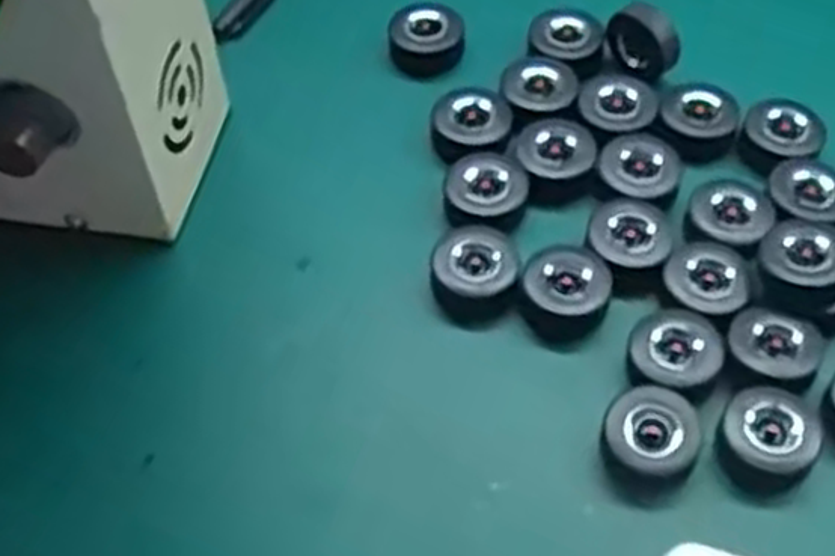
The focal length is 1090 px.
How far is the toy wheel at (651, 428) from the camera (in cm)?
42.4
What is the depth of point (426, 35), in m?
0.548
